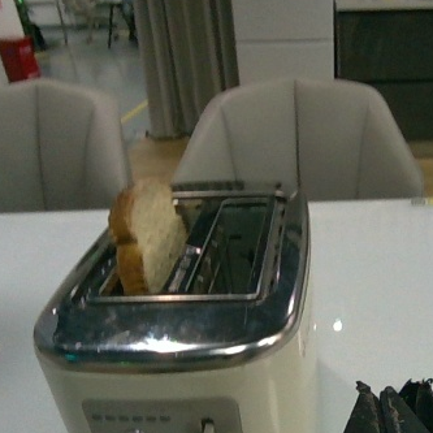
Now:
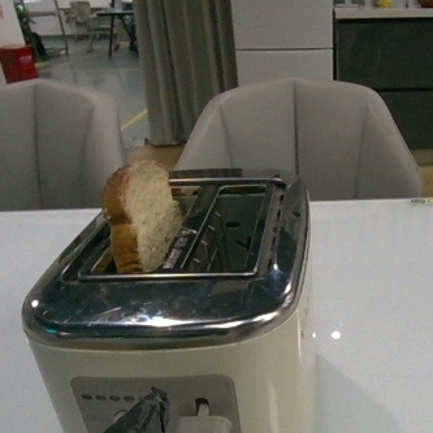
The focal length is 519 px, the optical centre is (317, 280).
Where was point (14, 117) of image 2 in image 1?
[16, 118]
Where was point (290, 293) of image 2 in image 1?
[292, 314]
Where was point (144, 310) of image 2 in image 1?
[152, 334]
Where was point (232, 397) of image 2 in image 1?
[236, 417]
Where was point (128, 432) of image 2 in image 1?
on the gripper
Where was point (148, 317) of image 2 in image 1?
[156, 342]
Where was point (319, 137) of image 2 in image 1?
[320, 136]
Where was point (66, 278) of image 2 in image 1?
[75, 301]
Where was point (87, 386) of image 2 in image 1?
[97, 408]
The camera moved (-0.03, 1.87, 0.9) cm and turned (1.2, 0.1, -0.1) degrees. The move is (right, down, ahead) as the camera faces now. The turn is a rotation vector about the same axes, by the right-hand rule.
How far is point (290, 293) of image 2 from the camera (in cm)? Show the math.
Same point in image 1: (292, 314)
Lens distortion: small
Without the rotation = (292, 314) rotated by (-1.2, -0.1, 0.1) degrees = (291, 325)
Parallax in y = 325 - 293 = 32 px
Pixels from centre = 325 - 280 = 45 px
Depth = (focal length * move down - pixels from centre * move ahead) / parallax = (519 * 1.87 - 45 * 0.9) / 32 = (970.53 - 40.5) / 32 = 930.03 / 32 = 29.1 cm
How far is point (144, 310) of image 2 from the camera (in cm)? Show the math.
Same point in image 1: (152, 334)
Lens distortion: small
Without the rotation = (152, 334) rotated by (-1.2, -0.1, 0.1) degrees = (151, 345)
Parallax in y = 345 - 310 = 35 px
Pixels from centre = 345 - 280 = 65 px
Depth = (focal length * move down - pixels from centre * move ahead) / parallax = (519 * 1.87 - 65 * 0.9) / 35 = (970.53 - 58.5) / 35 = 912.03 / 35 = 26.1 cm
